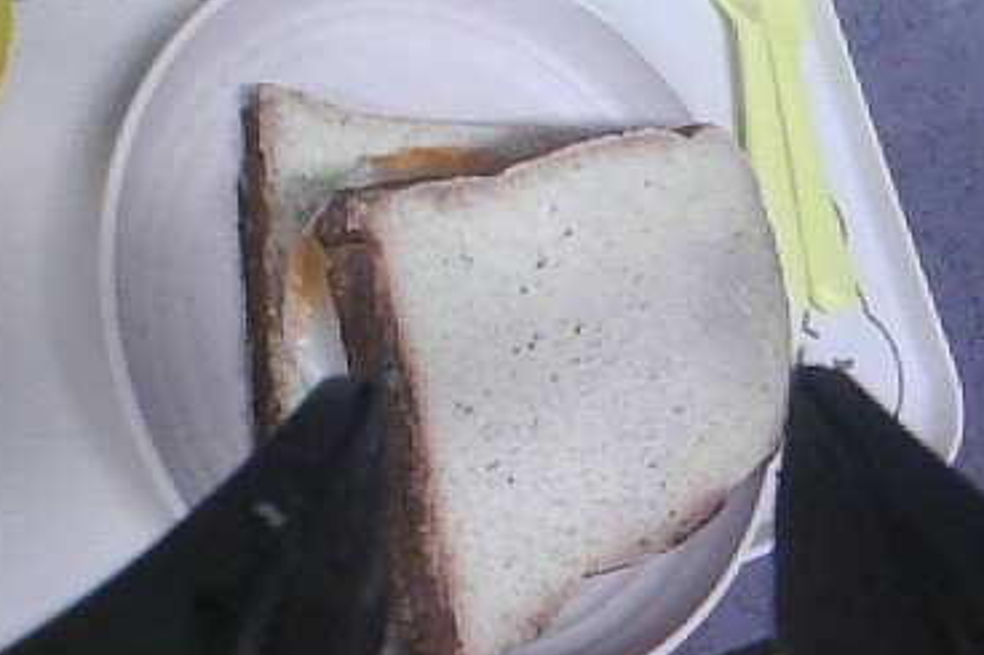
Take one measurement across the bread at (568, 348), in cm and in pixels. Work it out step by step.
Real size ~ 10.2 cm
Edges: (529, 159), (613, 565)
Apparent size = sqrt((613 - 529)**2 + (565 - 159)**2) = 415 px
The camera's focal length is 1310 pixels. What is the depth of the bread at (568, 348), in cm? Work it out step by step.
Distance = focal length * real size / apparent size = 1310 * 10.2 / 415 = 32.2 cm
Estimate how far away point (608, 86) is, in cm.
42.5
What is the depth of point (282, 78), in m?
0.355
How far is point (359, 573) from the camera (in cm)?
10.3
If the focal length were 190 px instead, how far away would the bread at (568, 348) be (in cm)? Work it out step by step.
Distance = focal length * real size / apparent size = 190 * 10.2 / 415 = 4.7 cm
